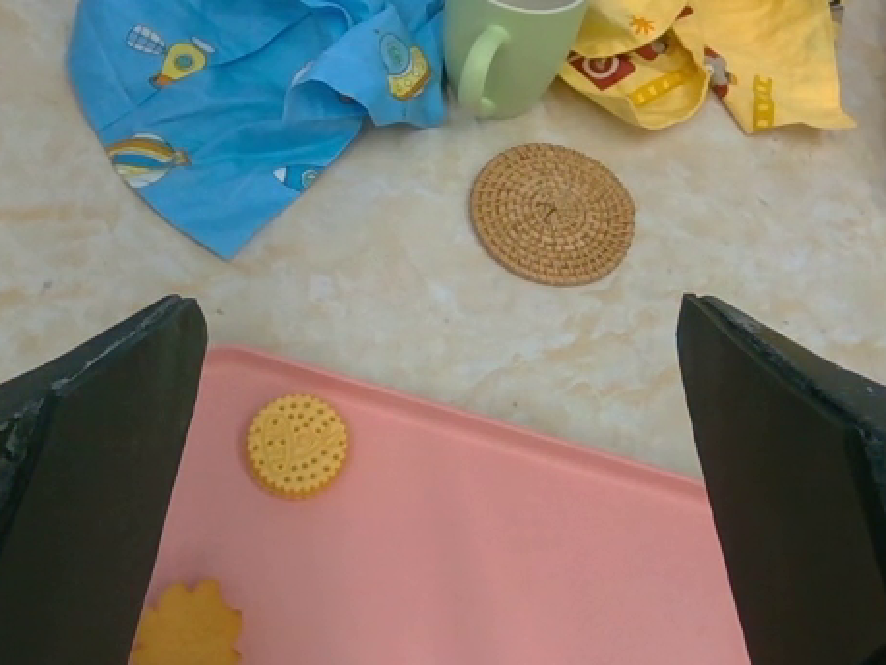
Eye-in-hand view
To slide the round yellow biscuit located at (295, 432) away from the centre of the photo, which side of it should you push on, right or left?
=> Right.
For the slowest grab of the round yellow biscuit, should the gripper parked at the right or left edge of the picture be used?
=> Right.
